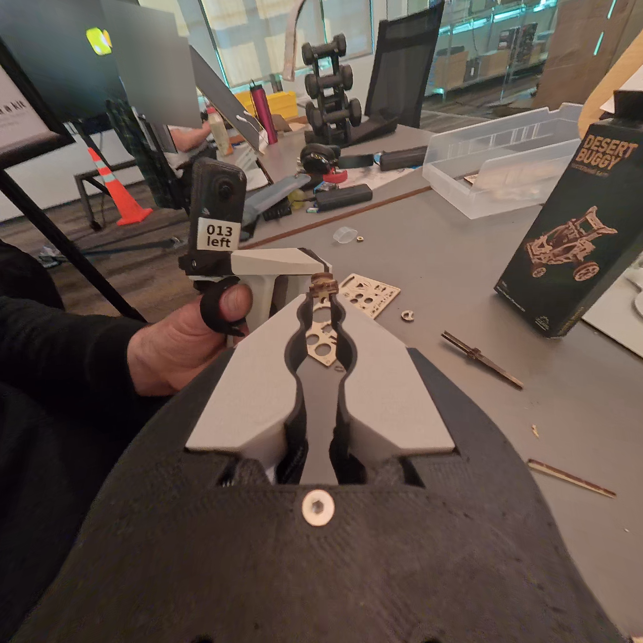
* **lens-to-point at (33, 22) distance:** 218 centimeters
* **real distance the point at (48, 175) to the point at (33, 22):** 217 centimeters
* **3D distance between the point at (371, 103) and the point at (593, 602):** 192 centimeters
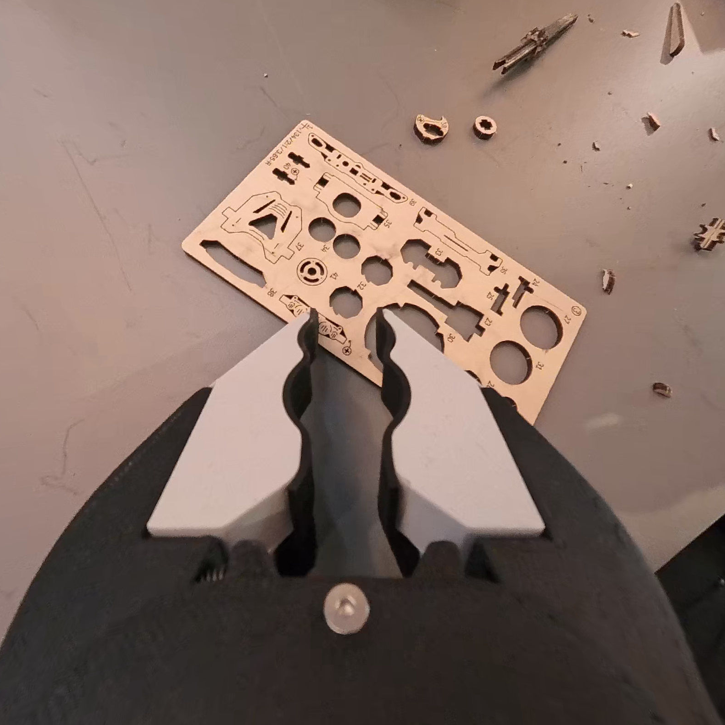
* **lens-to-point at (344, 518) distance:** 14 centimeters
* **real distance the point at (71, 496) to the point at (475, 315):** 17 centimeters
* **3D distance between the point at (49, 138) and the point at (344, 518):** 21 centimeters
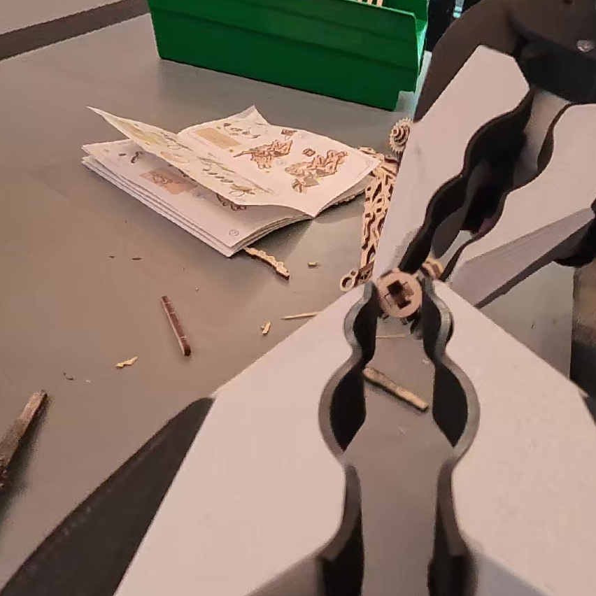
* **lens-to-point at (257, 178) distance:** 49 centimeters
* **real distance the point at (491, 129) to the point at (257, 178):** 32 centimeters
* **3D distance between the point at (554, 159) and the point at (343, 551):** 14 centimeters
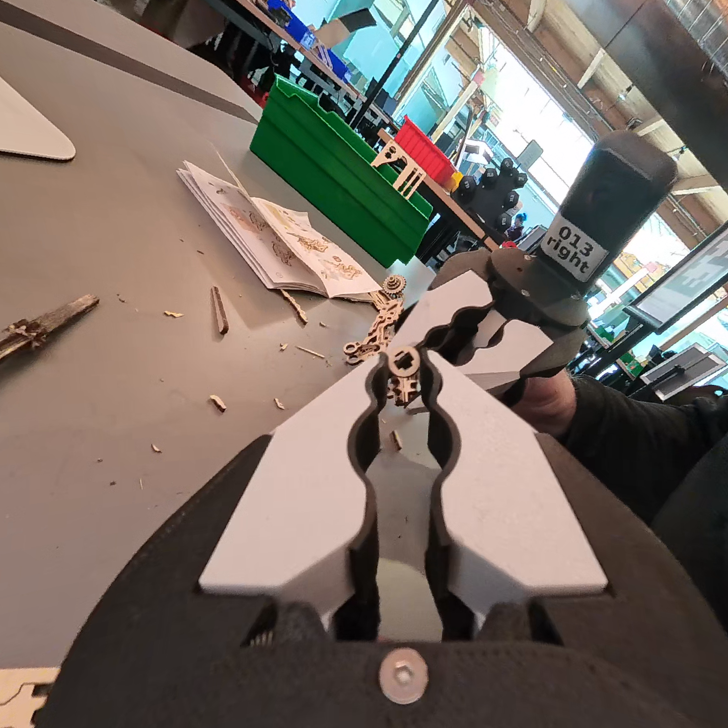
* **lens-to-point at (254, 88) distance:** 343 centimeters
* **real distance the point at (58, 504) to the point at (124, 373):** 8 centimeters
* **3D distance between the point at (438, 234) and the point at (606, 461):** 283 centimeters
